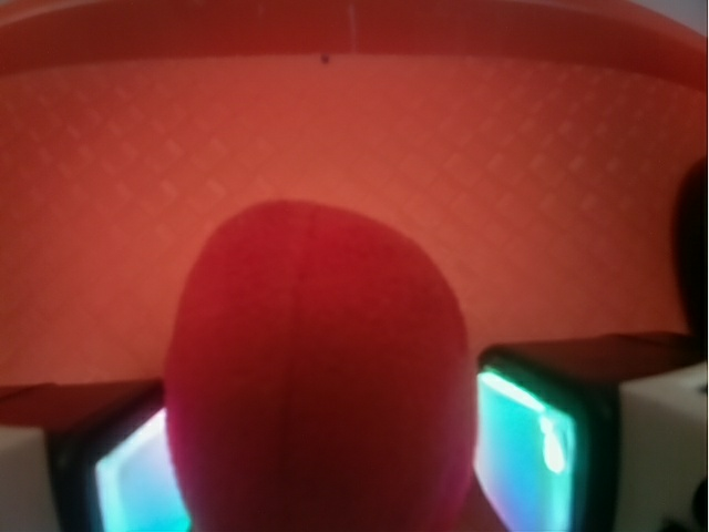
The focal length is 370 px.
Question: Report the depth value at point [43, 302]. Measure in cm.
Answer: 7.9 centimeters

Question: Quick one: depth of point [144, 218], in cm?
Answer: 8.6 centimeters

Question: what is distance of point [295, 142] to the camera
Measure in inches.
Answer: 3.5 inches

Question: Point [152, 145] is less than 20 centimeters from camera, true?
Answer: Yes

